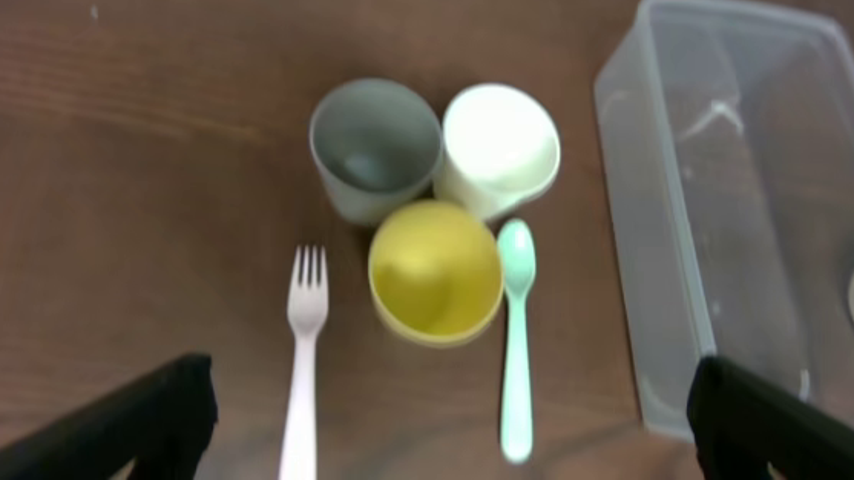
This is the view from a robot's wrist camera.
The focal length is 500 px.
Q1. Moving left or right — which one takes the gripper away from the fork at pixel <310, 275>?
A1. right

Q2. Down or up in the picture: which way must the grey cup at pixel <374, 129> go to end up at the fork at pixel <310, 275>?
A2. down

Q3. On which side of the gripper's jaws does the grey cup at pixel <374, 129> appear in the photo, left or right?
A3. left

